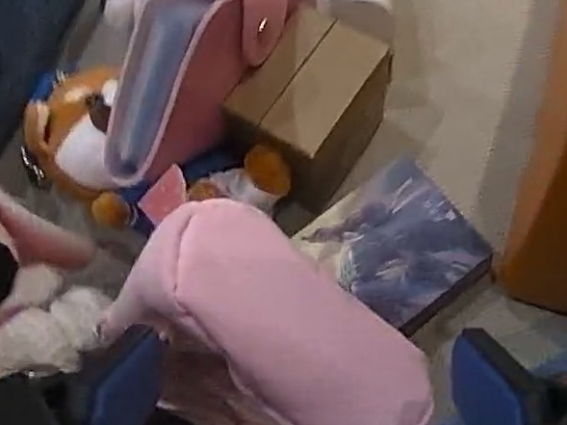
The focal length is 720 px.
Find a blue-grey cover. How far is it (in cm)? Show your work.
Pixel: (398, 254)
Edges: (349, 192), (447, 305)
Size in pixels = sqrt((447 - 349)^2 + (305 - 192)^2) = 150 px
Physical size: about 6.2 cm
Distance from the camera = focal length * physical size / size in pixels = 720 * 6.2 / 150 = 29.8 cm
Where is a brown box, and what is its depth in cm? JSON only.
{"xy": [312, 100], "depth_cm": 28.4}
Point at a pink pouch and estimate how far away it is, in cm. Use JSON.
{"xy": [283, 341], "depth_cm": 18.7}
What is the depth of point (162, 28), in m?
0.246
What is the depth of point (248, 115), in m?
0.276
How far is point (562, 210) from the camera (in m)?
0.228
